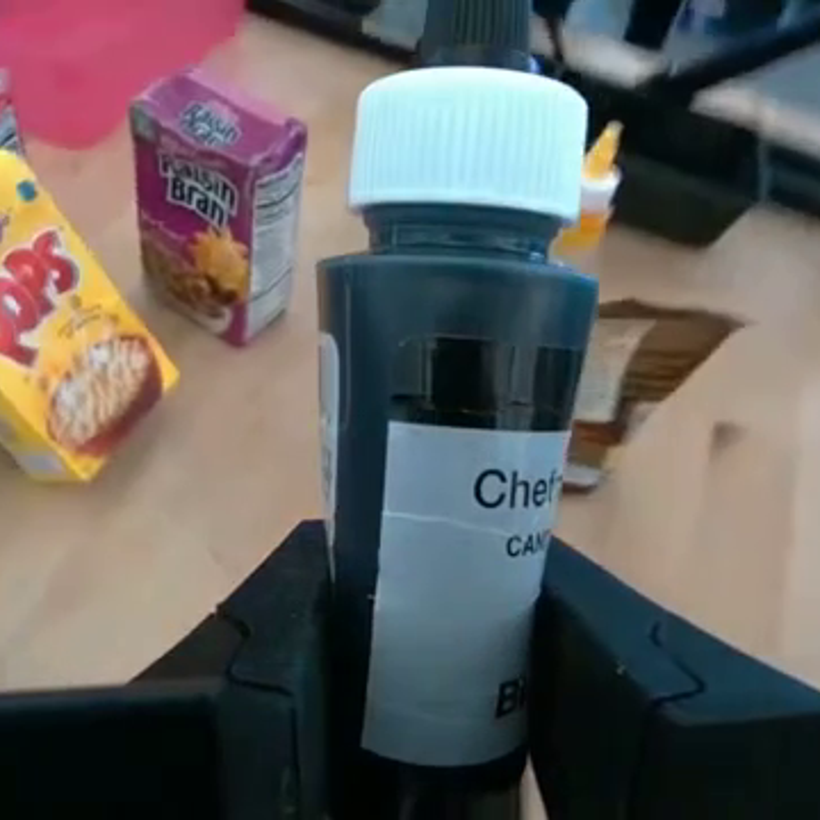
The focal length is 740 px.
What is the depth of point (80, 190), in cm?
46.3
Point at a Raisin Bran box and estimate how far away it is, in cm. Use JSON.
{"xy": [219, 146], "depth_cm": 32.0}
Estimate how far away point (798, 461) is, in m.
0.409
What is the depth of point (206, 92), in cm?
33.0
